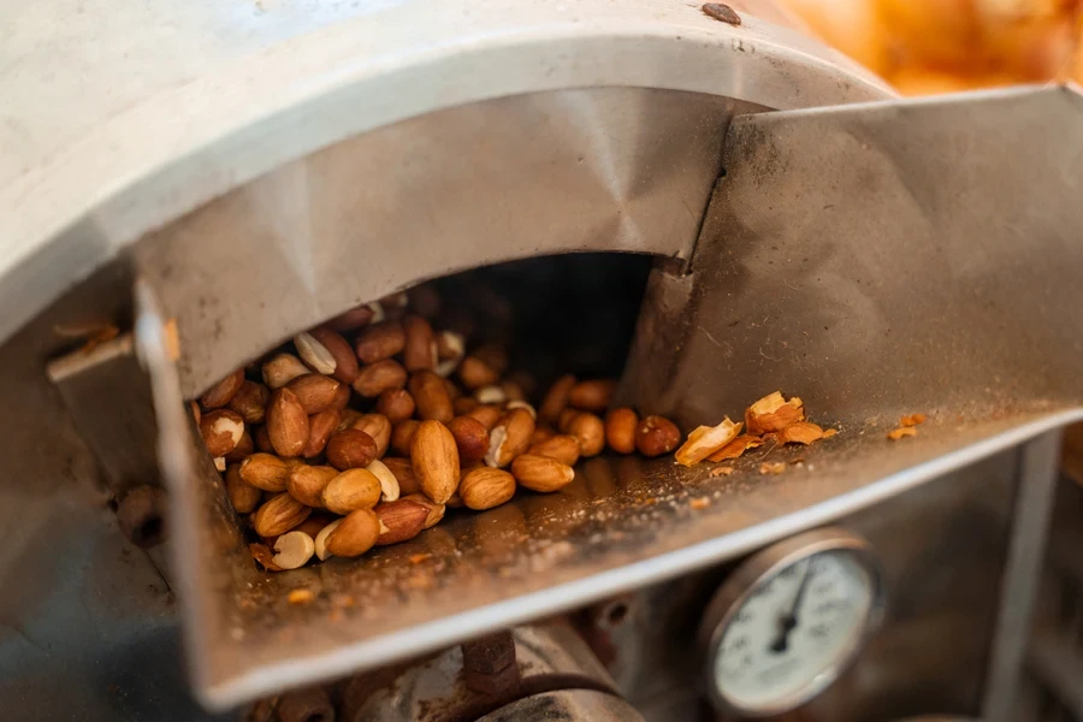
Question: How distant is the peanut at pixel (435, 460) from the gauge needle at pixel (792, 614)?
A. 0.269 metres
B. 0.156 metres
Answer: B

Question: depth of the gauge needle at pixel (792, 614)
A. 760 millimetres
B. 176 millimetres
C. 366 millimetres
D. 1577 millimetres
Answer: C

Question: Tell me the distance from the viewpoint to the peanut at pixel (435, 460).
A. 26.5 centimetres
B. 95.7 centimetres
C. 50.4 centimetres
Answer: A

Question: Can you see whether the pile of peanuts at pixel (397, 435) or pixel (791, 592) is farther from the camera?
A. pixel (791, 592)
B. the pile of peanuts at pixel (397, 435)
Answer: A

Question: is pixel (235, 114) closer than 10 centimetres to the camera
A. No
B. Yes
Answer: A

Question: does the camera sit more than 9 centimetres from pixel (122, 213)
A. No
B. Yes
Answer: B

